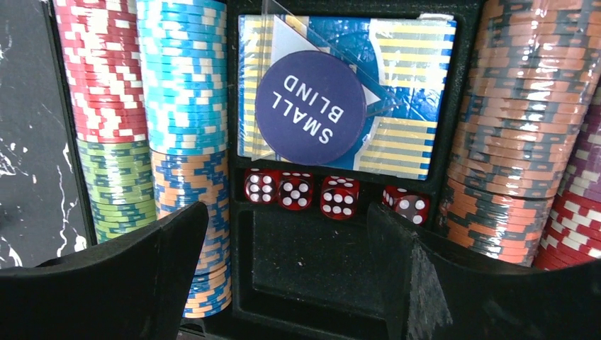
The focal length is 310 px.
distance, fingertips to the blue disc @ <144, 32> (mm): 98
